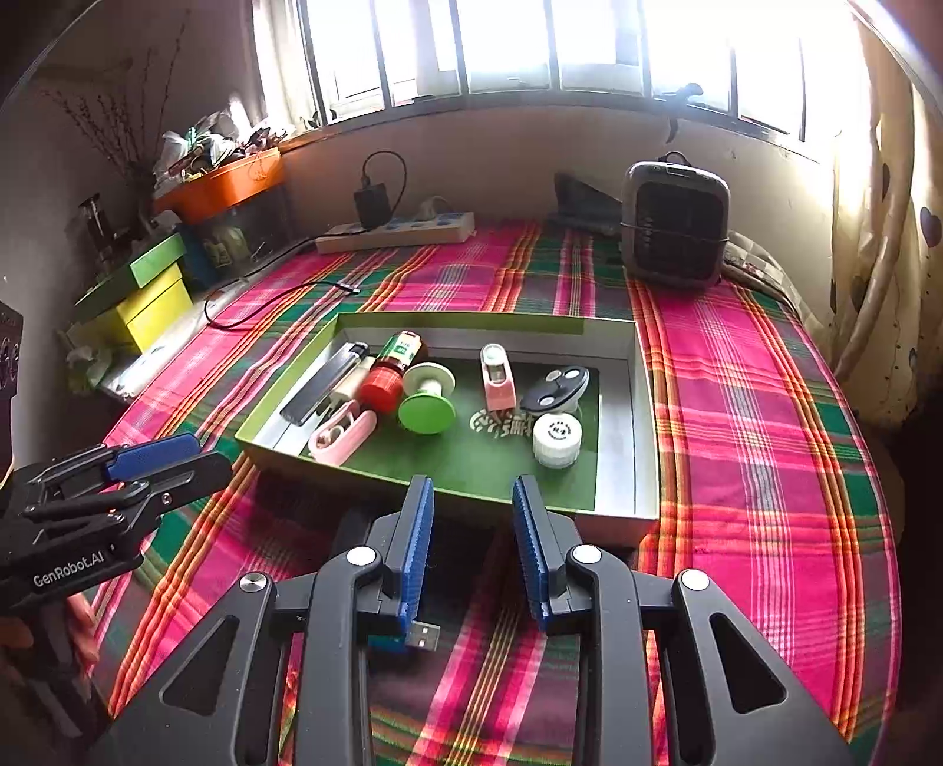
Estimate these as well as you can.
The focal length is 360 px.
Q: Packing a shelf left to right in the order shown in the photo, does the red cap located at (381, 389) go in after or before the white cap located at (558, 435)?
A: before
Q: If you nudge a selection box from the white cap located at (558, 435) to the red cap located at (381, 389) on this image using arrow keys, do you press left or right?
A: left
